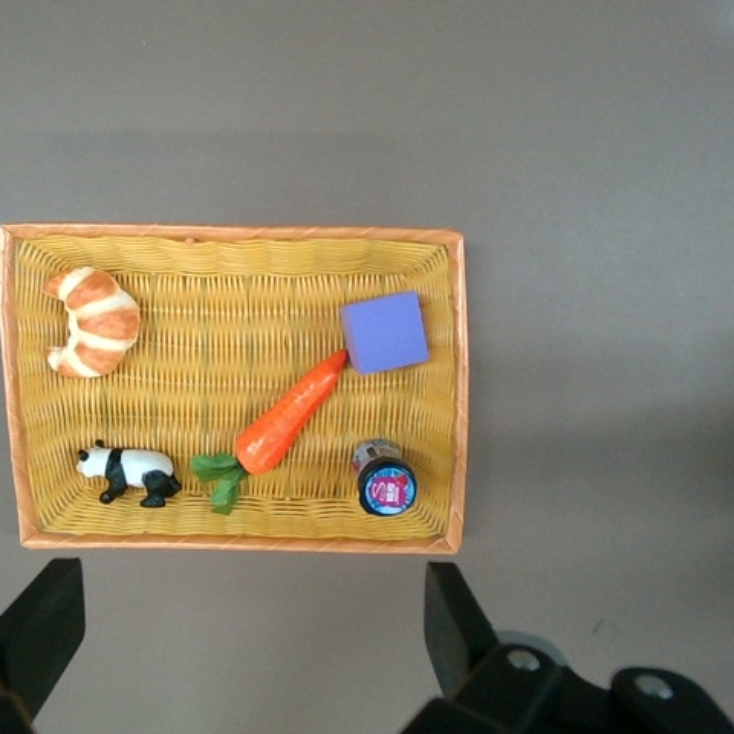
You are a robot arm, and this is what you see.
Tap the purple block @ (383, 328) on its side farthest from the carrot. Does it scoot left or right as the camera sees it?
left
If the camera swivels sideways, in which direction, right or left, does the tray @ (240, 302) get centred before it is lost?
left
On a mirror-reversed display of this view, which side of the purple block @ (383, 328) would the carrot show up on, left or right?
right
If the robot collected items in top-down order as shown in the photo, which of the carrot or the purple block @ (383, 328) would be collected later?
the carrot
